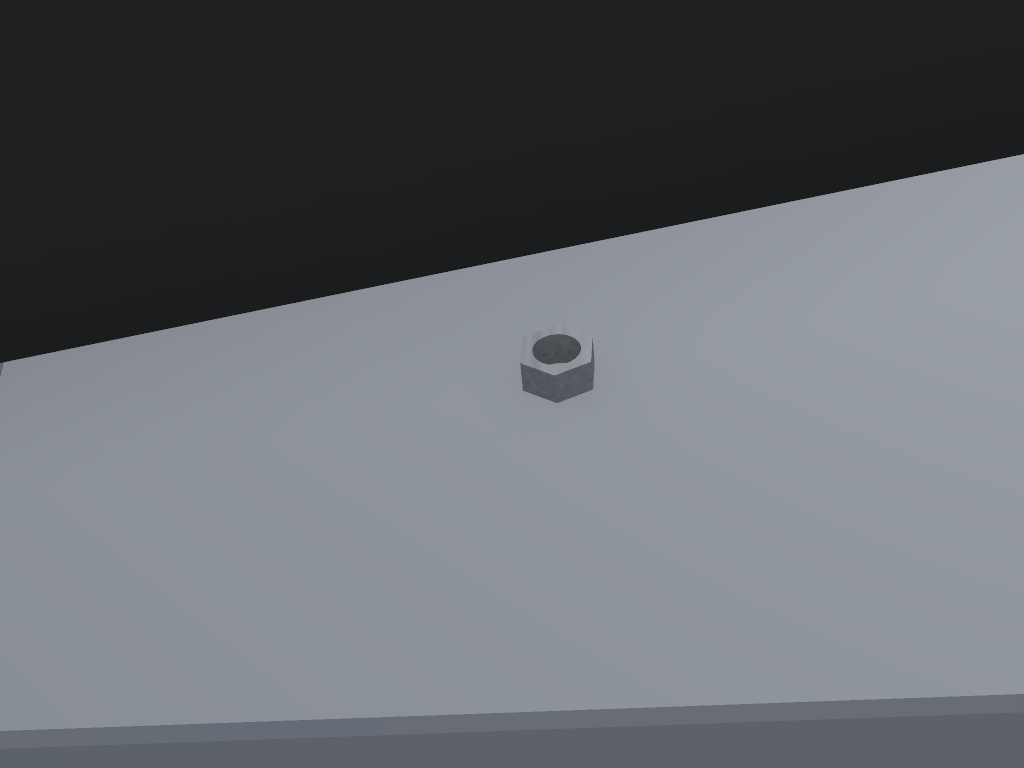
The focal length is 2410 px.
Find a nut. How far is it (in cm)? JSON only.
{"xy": [553, 352], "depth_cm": 44.3}
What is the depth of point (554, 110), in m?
0.451
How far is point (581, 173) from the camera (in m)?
0.462
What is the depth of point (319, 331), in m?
0.458
